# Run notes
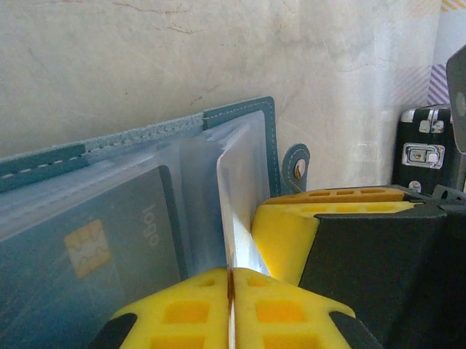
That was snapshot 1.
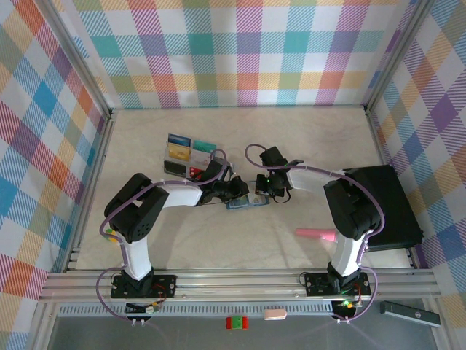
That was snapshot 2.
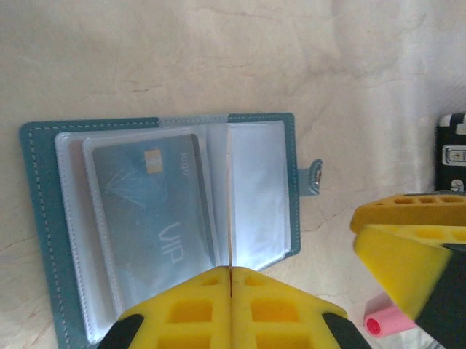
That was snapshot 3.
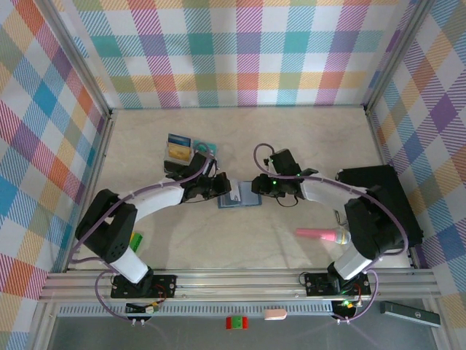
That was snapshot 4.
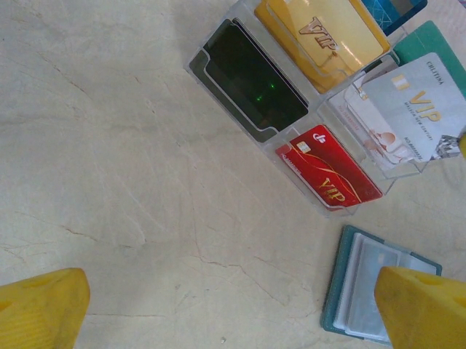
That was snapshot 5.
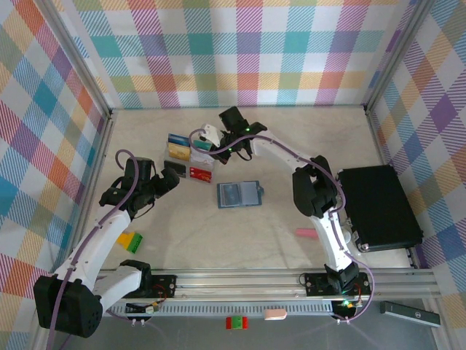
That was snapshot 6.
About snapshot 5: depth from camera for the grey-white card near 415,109 The camera sees the grey-white card near 415,109 at a depth of 21.7 centimetres.
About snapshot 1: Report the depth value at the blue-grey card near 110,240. Relative to the camera, the blue-grey card near 110,240 sits at a depth of 8.2 centimetres.
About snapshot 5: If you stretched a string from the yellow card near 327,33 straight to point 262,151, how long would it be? The straight-line distance between the yellow card near 327,33 and point 262,151 is 10.8 centimetres.
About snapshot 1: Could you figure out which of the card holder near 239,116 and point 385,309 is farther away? Of the card holder near 239,116 and point 385,309, the camera is farther from the card holder near 239,116.
